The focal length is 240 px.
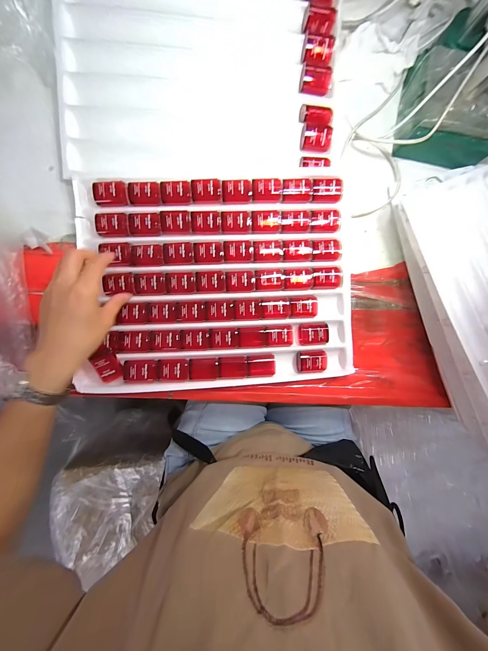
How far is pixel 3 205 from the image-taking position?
31.3cm

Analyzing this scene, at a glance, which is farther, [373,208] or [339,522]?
[373,208]

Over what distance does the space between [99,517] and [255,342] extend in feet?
2.289

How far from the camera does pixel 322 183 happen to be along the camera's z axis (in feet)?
1.097

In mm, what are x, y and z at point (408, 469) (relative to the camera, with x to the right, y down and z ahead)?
(407, 356, 596)

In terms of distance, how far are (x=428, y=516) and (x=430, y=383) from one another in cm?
46.1

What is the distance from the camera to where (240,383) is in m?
0.350

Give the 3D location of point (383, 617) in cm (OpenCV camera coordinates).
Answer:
(9.3, 19.4, 16.0)

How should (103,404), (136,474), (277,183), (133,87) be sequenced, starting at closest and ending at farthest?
(277,183), (133,87), (136,474), (103,404)

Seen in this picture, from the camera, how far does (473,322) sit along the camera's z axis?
30.7 cm

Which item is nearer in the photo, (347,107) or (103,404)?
(347,107)

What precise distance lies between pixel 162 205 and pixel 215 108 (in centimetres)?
20.2

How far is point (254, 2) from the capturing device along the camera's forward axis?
0.363 metres

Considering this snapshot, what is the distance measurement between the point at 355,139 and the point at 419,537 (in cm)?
88.1

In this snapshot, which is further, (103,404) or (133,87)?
(103,404)

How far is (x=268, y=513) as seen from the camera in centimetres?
24.7

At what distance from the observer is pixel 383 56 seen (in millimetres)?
356

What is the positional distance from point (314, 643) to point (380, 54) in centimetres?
65.5

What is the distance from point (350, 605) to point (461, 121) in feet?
1.791

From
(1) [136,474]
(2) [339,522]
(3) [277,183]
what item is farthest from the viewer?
(1) [136,474]

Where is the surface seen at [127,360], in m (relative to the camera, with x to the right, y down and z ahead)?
(-0.159, 0.047, 0.327)

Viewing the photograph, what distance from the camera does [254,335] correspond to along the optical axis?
0.350 meters

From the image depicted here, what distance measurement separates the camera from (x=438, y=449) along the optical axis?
0.583 metres
